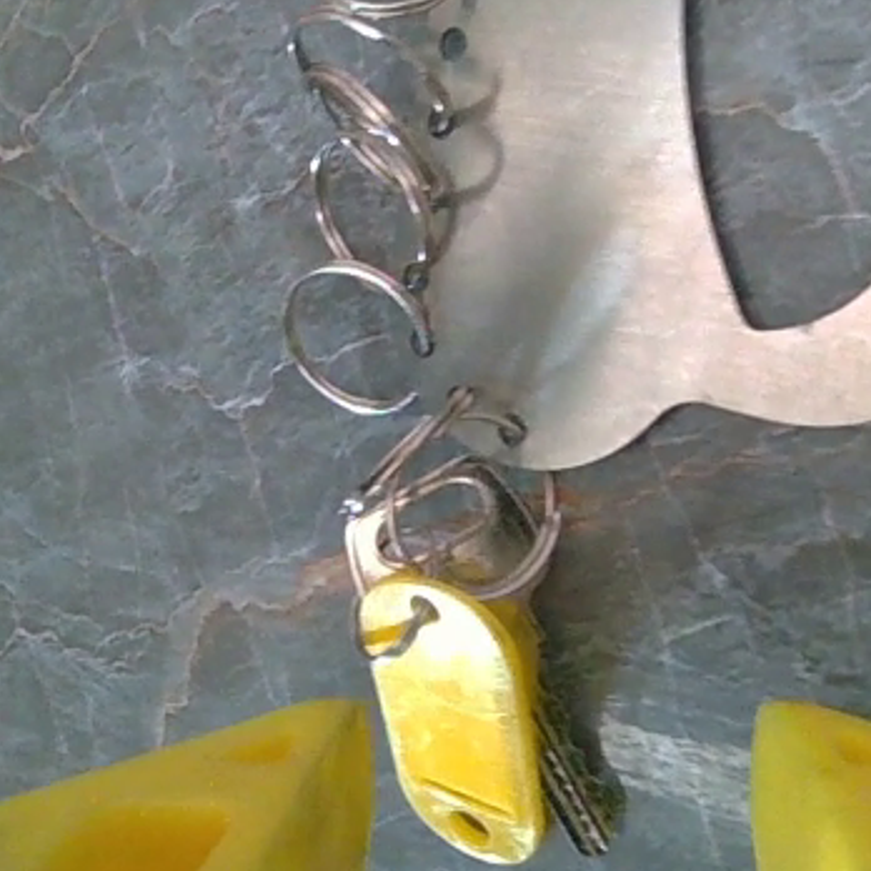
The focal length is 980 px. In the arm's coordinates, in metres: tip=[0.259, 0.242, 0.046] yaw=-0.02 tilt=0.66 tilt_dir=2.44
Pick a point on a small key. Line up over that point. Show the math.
Small key: at (576, 774)
Going straight down, the gripper lands at: (689, 654)
Error right in the image ≈ -0.014 m
Error up in the image ≈ -0.017 m
Image right, in the arm's axes = (cos(yaw), sin(yaw)) = (cos(-0.02), sin(-0.02)) = (1.000, -0.020)
Image up, in the arm's axes = (-sin(yaw), cos(yaw)) = (0.020, 1.000)
Move = error right · image right + error up · image up = -0.014 · (1.000, -0.020) + (-0.017) · (0.020, 1.000) = (-0.014, -0.017) m
Target = tip + move = (0.259, 0.242) + (-0.014, -0.017) = (0.245, 0.225) m
Length of the move = √((-0.014)² + (-0.017)²) = 0.022 m
Already lined up (within 0.02 m)? 0.022 ≥ 0.02, so no
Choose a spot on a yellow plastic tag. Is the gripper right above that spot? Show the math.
Yellow plastic tag: at (456, 724)
Going straight down, the gripper lands at: (689, 654)
Error right in the image ≈ -0.025 m
Error up in the image ≈ -0.009 m
Image right, in the arm's axes = (cos(yaw), sin(yaw)) = (cos(-0.02), sin(-0.02)) = (1.000, -0.020)
Image up, in the arm's axes = (-sin(yaw), cos(yaw)) = (0.020, 1.000)
Move = error right · image right + error up · image up = -0.025 · (1.000, -0.020) + (-0.009) · (0.020, 1.000) = (-0.025, -0.008) m
Target = tip + move = (0.259, 0.242) + (-0.025, -0.008) = (0.234, 0.234) m
Length of the move = √((-0.025)² + (-0.008)²) = 0.026 m
Lined up (within 0.02 m)? 0.026 ≥ 0.02, so no
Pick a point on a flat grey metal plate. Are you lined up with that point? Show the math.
Flat grey metal plate: at (601, 113)
Going straight down, the gripper lands at: (689, 654)
Error right in the image ≈ -0.011 m
Error up in the image ≈ 0.066 m
Image right, in the arm's axes = (cos(yaw), sin(yaw)) = (cos(-0.02), sin(-0.02)) = (1.000, -0.020)
Image up, in the arm's axes = (-sin(yaw), cos(yaw)) = (0.020, 1.000)
Move = error right · image right + error up · image up = -0.011 · (1.000, -0.020) + 0.066 · (0.020, 1.000) = (-0.010, 0.066) m
Target = tip + move = (0.259, 0.242) + (-0.010, 0.066) = (0.249, 0.308) m
Length of the move = √((-0.010)² + 0.066²) = 0.067 m
Lined up (within 0.02 m)? 0.067 ≥ 0.02, so no
